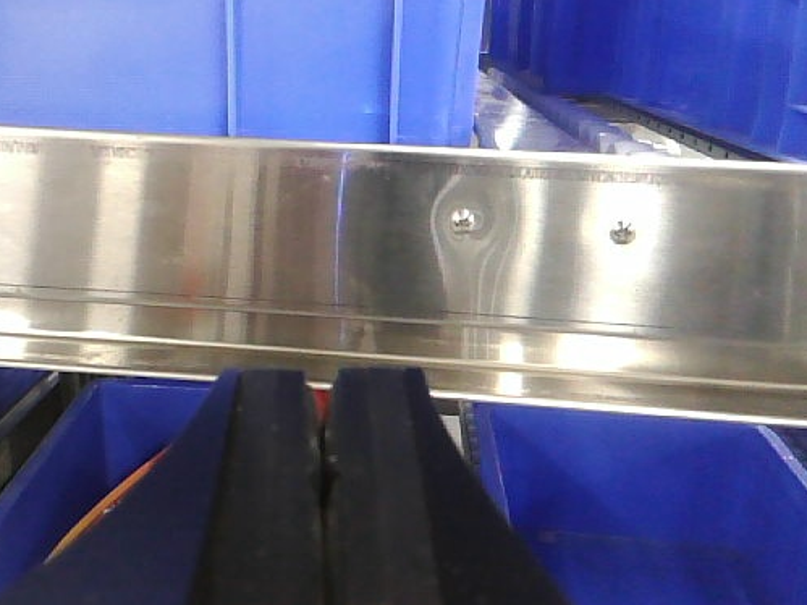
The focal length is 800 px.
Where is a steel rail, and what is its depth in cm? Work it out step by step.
Pixel: (325, 261)
Edge pixels: (319, 376), (331, 145)
Span in pixels = √((331 - 319)² + (376 - 145)²) = 231 px
True span ≈ 9.1 cm
Depth = focal length × true span / span in pixels = 800 × 9.1 / 231 = 31.5 cm
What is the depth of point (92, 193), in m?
0.309
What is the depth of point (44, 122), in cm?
32.6
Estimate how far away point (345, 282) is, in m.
0.302
